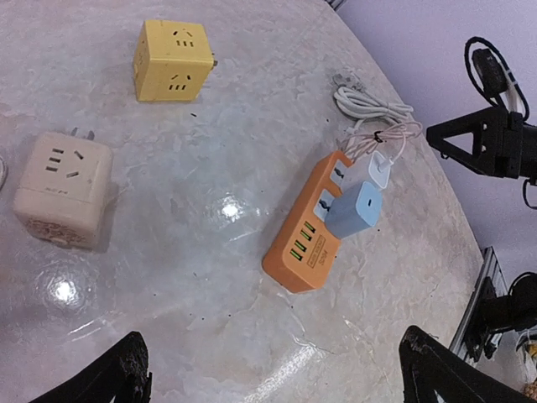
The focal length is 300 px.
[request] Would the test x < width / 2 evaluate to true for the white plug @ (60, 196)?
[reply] Yes
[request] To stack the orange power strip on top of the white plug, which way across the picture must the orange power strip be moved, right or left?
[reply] Left
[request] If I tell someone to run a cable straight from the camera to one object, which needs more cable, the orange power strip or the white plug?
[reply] The orange power strip
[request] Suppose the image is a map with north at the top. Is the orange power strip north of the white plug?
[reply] No
